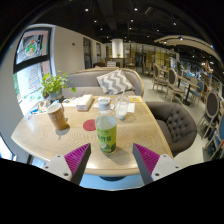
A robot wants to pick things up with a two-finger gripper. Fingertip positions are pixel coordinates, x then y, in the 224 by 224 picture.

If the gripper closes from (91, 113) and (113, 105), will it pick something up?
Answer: Yes

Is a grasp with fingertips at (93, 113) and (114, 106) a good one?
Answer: Yes

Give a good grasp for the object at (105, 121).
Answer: [[93, 110], [114, 114]]

